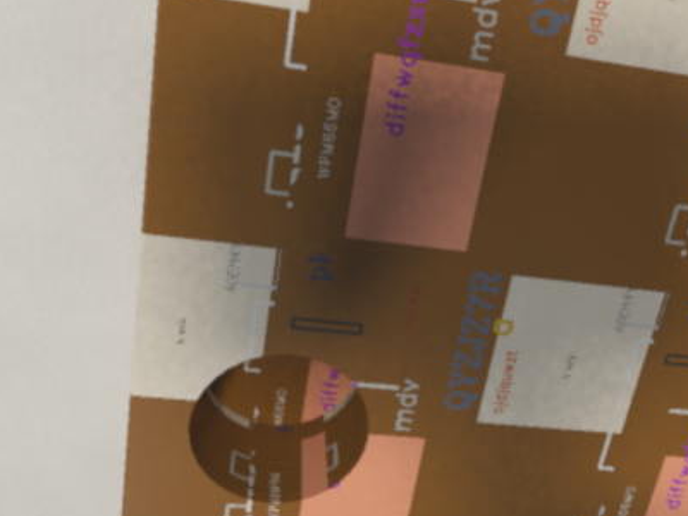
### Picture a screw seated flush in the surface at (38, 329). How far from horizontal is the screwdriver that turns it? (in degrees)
90 deg

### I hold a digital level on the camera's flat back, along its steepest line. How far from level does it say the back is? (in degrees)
25 deg

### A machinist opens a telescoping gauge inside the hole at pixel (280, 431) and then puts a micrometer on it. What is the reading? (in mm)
26 mm

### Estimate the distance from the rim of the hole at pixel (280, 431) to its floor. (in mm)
20 mm

